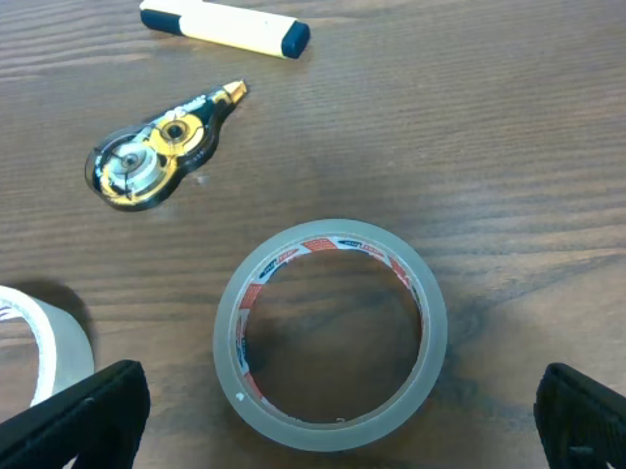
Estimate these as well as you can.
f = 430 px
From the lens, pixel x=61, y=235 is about 22.6 centimeters away.
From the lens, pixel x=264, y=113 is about 24.2 centimeters away.
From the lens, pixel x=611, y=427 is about 6.7 centimeters away.
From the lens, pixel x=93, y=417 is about 7.9 centimeters away.
